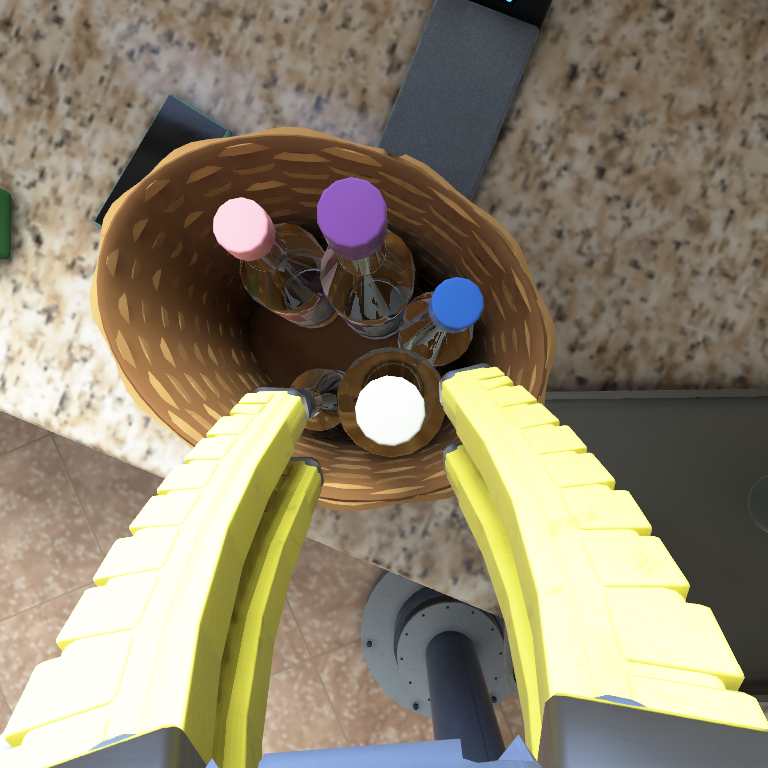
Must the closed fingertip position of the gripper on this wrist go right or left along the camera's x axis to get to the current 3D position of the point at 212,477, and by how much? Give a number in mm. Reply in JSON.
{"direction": "left", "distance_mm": 40}

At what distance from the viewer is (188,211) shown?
0.809ft

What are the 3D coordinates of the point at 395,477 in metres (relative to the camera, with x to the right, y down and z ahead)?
(0.007, 0.055, 0.237)

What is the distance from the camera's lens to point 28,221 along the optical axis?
391 millimetres

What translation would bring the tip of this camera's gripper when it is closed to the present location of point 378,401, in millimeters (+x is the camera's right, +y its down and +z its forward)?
(0, -13, 13)

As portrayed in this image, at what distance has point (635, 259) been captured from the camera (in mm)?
376

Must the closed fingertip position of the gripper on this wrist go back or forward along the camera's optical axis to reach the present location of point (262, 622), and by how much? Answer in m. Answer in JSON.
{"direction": "back", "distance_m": 0.048}

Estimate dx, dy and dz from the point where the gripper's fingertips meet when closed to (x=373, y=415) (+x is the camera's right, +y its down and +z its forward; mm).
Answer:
(-2, -7, 13)

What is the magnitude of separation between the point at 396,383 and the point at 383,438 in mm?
22

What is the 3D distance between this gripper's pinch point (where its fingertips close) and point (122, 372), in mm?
159

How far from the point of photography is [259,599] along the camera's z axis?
10.2 cm

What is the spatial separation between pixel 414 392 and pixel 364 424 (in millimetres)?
23

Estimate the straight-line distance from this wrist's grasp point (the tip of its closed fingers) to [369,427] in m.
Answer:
0.013

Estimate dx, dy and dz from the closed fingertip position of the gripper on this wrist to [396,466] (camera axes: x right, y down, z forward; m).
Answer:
(0.010, 0.034, 0.114)

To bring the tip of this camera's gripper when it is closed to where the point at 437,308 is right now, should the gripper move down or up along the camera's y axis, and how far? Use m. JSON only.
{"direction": "up", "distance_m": 0.053}

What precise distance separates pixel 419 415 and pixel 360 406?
0.077 feet

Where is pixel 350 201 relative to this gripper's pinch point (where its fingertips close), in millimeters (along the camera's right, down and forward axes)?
(-11, -91, 11)

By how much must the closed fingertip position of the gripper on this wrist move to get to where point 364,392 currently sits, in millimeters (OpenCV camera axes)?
(-6, -16, 13)

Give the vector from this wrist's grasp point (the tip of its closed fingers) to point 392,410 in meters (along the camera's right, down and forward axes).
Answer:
(0.006, -0.009, 0.012)

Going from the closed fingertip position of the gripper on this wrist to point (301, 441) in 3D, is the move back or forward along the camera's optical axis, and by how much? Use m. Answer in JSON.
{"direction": "forward", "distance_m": 0.148}
